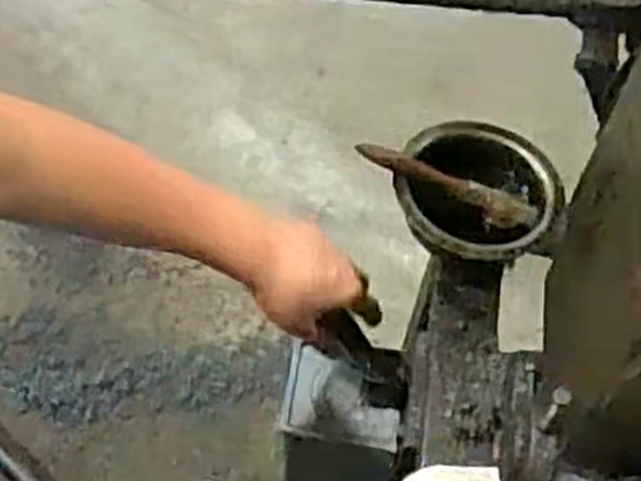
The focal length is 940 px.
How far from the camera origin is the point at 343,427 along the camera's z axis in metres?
0.738

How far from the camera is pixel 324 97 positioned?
1.941 meters

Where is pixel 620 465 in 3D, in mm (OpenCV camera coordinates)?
(171, 128, 540)

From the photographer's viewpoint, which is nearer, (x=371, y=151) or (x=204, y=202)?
(x=204, y=202)

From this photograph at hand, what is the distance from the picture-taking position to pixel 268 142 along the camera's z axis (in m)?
1.831

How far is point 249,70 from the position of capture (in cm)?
194.9

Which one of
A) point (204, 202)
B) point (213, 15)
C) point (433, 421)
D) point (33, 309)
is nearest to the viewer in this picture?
point (204, 202)

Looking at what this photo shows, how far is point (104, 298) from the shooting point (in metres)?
1.560

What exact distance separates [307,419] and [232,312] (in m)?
0.854

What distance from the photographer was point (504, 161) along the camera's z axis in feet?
2.585

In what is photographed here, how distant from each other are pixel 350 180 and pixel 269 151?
0.565 ft

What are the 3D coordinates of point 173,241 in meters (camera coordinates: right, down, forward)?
(-0.093, 0.001, 0.590)

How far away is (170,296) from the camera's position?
1.606 m

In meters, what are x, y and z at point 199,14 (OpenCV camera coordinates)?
(-0.258, -0.484, 1.992)

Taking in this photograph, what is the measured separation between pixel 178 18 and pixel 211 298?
68.6 centimetres

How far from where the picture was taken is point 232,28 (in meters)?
1.985

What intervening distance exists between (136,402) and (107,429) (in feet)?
0.192

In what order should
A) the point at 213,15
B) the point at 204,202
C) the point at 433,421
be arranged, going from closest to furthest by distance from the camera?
the point at 204,202 → the point at 433,421 → the point at 213,15

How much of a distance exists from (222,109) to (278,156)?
5.75 inches

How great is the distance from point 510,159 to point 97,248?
3.325ft

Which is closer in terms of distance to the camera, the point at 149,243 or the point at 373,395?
the point at 149,243

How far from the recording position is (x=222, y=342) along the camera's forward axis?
1.532 metres

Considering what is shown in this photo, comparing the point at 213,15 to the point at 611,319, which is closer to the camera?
the point at 611,319
